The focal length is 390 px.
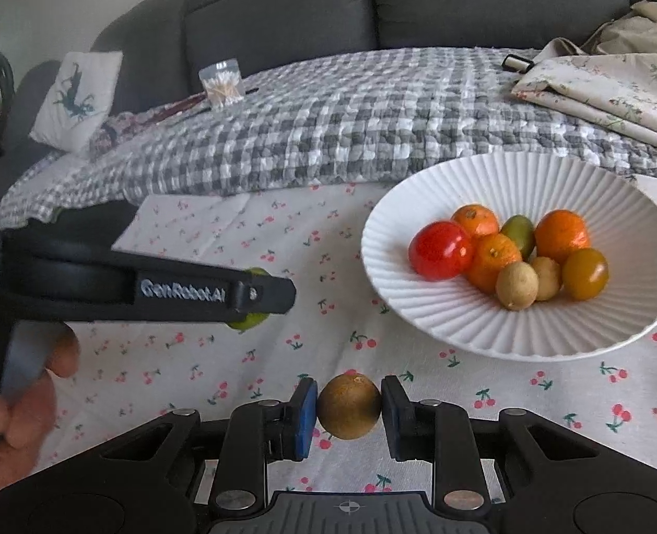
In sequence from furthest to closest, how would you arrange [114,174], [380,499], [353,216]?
[114,174], [353,216], [380,499]

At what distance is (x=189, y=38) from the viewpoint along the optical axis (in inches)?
38.28

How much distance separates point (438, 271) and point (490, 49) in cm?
65.3

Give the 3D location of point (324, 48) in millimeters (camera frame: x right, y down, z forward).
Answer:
(-16, -513, 817)

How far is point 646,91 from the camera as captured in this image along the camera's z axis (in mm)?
325

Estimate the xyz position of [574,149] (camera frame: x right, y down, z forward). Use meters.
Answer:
(0.221, -0.111, 0.294)

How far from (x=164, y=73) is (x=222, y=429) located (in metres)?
1.24

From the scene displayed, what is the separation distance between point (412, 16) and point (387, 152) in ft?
1.83

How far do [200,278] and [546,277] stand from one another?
18.8 centimetres

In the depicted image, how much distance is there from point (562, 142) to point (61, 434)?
50.2 cm

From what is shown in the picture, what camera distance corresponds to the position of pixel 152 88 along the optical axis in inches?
41.65

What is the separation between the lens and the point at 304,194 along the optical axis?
0.41 meters

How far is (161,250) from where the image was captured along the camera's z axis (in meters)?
0.42

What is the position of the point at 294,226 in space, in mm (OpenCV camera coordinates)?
(-32, -38, 365)

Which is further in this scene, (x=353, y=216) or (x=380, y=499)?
(x=353, y=216)

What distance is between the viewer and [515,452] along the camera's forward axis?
6.8 centimetres

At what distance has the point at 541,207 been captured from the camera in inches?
10.57

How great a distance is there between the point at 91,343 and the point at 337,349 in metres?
0.25

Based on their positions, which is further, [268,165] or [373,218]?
[268,165]

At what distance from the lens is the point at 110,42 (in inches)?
42.68

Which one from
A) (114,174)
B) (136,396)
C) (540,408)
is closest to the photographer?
(540,408)

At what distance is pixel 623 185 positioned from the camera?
229 millimetres

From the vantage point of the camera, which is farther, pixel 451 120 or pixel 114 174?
pixel 114 174
